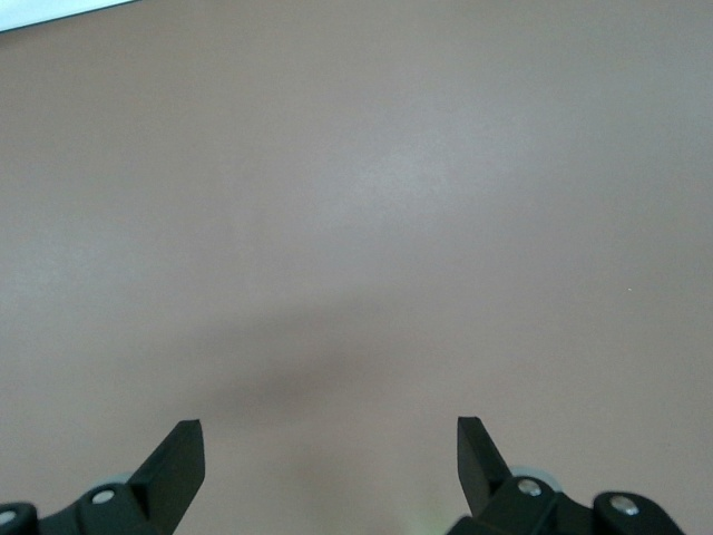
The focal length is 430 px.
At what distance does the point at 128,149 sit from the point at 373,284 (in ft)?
1.40

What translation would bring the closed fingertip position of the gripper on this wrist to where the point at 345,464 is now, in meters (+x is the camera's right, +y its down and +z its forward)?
(-0.011, 0.251, 0.521)

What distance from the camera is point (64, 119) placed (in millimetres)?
650

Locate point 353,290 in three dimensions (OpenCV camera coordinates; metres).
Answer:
(-0.009, 0.032, 0.663)

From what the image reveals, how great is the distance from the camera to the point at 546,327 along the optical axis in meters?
0.66

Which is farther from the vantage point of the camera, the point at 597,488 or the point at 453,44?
the point at 597,488

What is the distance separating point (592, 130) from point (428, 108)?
0.25 m

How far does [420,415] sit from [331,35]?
1.946 ft

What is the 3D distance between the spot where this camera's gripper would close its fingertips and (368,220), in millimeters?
510

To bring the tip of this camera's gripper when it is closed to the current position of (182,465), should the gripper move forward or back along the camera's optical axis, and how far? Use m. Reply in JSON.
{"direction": "back", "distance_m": 0.031}

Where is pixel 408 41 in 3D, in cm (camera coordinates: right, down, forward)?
(7.2, -33.5, 63.2)

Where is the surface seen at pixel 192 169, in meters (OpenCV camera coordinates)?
(-0.254, -0.151, 0.652)

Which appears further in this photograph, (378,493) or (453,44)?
(378,493)

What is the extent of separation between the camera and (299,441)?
683 mm

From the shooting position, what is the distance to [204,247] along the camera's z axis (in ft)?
2.17

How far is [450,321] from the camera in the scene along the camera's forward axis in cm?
66.5

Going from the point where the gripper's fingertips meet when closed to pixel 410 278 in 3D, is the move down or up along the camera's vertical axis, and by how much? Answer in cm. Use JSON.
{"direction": "up", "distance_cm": 4.6}

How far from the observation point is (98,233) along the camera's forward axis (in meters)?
0.66

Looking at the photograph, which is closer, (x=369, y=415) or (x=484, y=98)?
(x=484, y=98)

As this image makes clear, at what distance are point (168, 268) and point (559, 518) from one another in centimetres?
66.4

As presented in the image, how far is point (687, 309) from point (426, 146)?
474 mm

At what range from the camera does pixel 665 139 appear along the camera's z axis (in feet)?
2.09

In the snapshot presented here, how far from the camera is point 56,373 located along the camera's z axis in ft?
2.23

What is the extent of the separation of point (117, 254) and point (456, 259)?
1.715ft

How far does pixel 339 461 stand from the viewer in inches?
26.97
